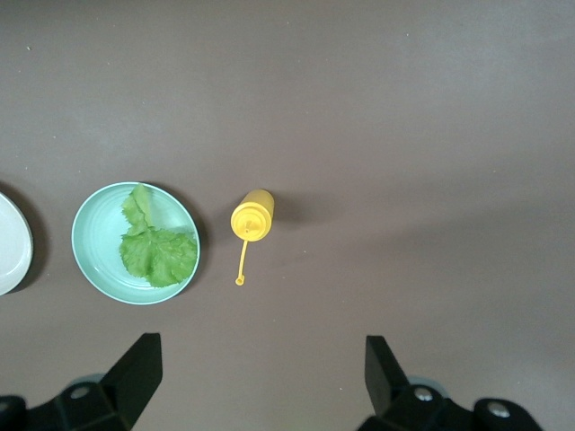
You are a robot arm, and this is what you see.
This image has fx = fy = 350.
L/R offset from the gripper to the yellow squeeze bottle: 0.03 m to the left.
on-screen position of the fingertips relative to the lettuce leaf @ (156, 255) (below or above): Below.
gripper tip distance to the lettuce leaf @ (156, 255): 0.44 m.
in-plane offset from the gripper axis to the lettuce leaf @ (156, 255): 0.20 m to the left, 0.05 m down.
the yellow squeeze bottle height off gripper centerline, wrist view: 0.03 m up.
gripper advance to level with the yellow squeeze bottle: 0.25 m.
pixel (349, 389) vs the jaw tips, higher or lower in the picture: Lower.
